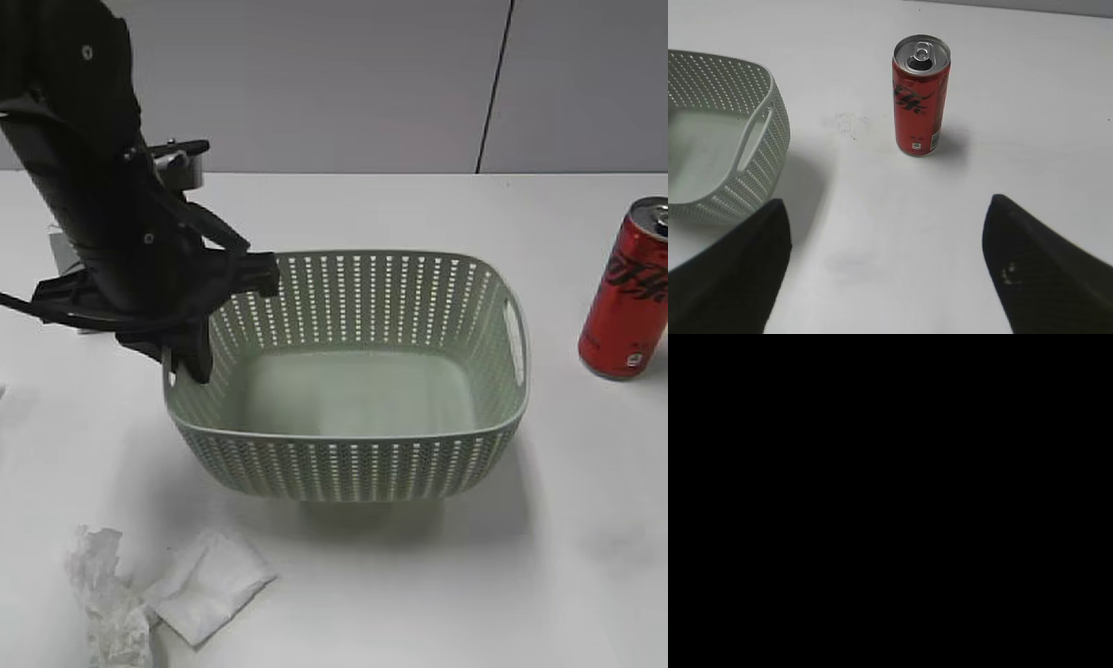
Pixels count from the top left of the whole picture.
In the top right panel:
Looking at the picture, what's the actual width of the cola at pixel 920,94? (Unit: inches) about 1.9 inches
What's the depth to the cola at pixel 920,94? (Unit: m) about 0.307 metres
